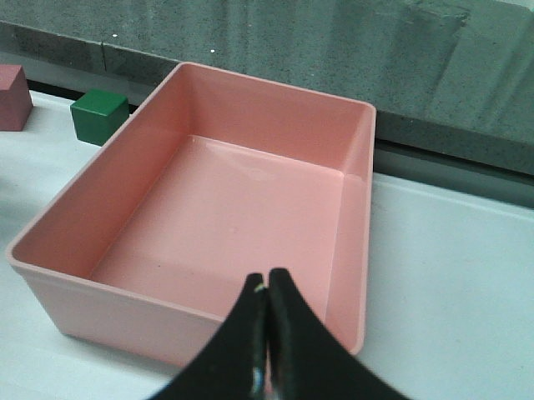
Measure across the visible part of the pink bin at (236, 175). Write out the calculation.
True size ≈ 25.0 cm
Opposite edges: (47, 206), (368, 223)
Apparent size = √((368 − 47)² + (223 − 206)²) = 321 px
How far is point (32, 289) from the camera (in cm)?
28.7
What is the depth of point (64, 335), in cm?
33.6
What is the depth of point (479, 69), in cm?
63.0
